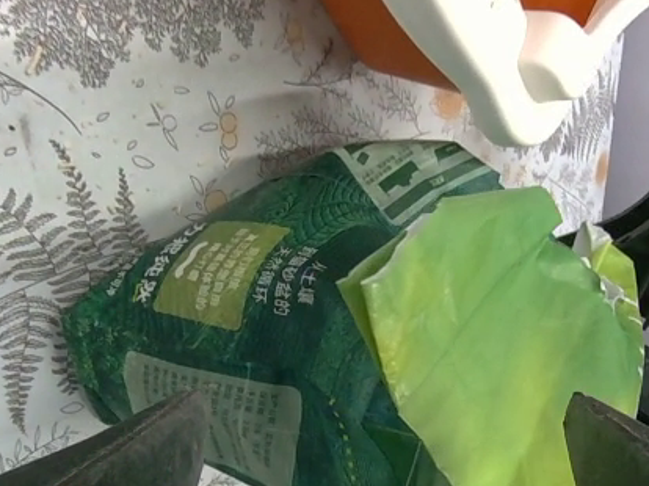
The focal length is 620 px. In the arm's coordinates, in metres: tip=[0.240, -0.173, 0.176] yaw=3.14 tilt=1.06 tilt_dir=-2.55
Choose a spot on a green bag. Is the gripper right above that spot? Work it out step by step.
Green bag: pixel (455, 427)
Where the gripper would land: (43, 295)
Offset right in the picture ~ 0.023 m
Offset up in the picture ~ -0.014 m
Picture right, in the arm's axes = (cos(yaw), sin(yaw)) = (cos(3.14), sin(3.14)) = (-1.000, 0.002)
Picture up, in the arm's axes = (-sin(yaw), cos(yaw)) = (-0.002, -1.000)
Move = offset right * picture right + offset up * picture up = 0.023 * (-1.000, 0.002) + (-0.014) * (-0.002, -1.000) = (-0.023, 0.014) m
New position = tip + move = (0.240, -0.173) + (-0.023, 0.014) = (0.217, -0.159) m
Distance to move = sqrt((-0.023)**2 + 0.014**2) = 0.027 m
Lined up (within 0.02 m)? 0.027 >= 0.02, so no
